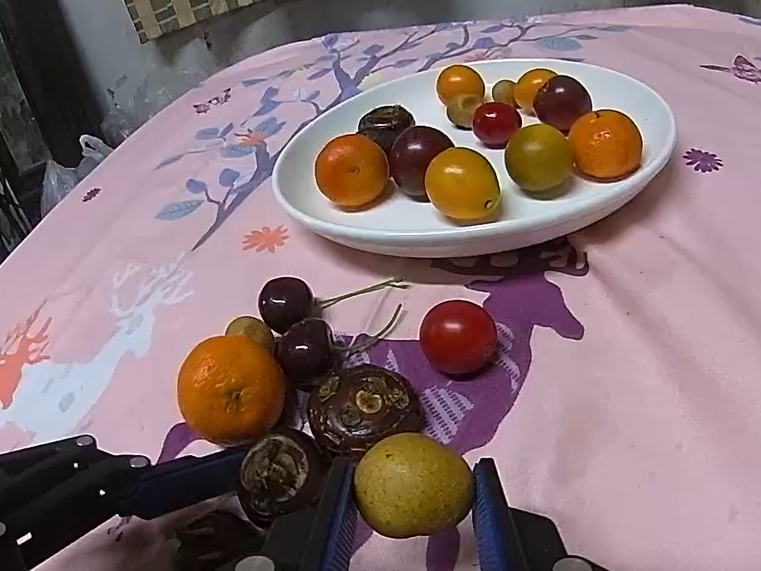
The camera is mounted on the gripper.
[INFO] distance camera to the small yellow fruit at 412,485: 10.7 cm.
[INFO] the small yellow fruit at 412,485 - width: 2.7 cm.
